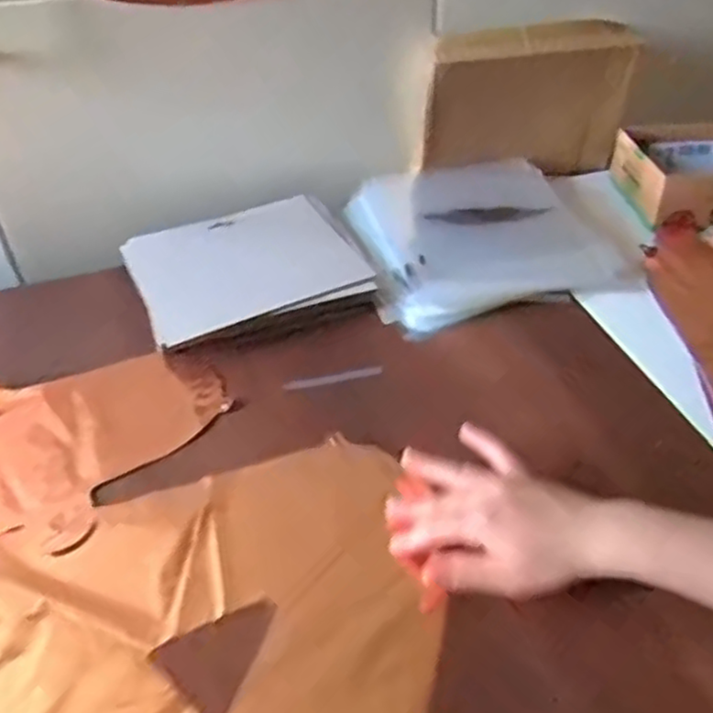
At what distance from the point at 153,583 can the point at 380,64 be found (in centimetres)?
52.7

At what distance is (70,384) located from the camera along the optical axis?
0.616m

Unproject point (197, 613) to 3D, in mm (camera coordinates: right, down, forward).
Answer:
(-96, 157, 467)

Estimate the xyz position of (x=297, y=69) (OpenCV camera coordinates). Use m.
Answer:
(-0.062, -0.305, 0.732)

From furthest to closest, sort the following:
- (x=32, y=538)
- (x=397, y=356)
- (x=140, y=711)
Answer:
(x=397, y=356), (x=32, y=538), (x=140, y=711)

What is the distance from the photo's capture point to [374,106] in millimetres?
752

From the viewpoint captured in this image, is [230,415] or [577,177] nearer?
[230,415]

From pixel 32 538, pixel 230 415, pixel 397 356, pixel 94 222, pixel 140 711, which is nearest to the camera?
pixel 140 711

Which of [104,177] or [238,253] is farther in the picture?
[104,177]

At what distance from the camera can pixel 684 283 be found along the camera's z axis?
715 millimetres

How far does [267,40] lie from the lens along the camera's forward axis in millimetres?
710

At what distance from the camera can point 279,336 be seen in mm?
645

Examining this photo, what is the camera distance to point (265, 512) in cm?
51.1

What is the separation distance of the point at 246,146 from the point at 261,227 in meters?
0.129

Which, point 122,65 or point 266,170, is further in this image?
point 266,170

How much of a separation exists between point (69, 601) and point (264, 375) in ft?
0.723

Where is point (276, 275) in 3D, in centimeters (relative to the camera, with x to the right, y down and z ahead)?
(-7.5, -7.9, 67.9)

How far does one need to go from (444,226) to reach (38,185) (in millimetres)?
408

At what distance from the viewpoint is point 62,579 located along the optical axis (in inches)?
19.00

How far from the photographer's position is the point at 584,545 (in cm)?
43.0

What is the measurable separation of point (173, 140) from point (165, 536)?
45.7 cm

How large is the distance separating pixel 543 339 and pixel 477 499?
0.218 meters

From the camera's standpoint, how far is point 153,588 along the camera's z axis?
47.7cm
